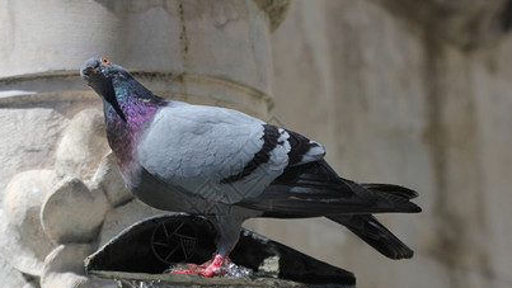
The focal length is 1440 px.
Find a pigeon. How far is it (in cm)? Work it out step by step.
Pixel: (230, 168)
Edges: (80, 74), (410, 251)
Size in pixels = √((410 - 80)² + (251 - 74)²) = 374 px
Real size ≈ 32.0 cm
Depth = focal length · real size / size in pixels = 1440 · 32.0 / 374 = 123.2 cm
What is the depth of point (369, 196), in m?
1.225
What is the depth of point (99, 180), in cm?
140.3
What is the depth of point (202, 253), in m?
1.358
